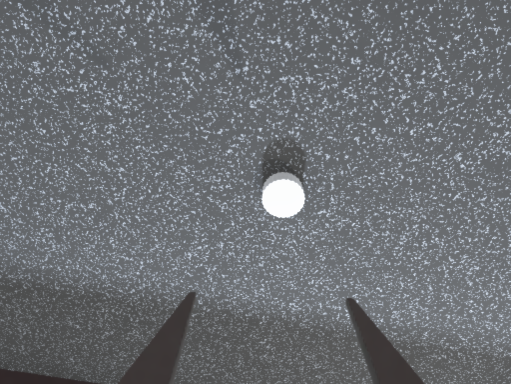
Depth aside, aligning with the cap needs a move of 1.4 centimeters right and 0.6 centimeters up.
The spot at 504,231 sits 25.1 centimeters from the gripper's fingertips.
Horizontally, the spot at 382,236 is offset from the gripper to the right.
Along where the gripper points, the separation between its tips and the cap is 10.5 centimeters.
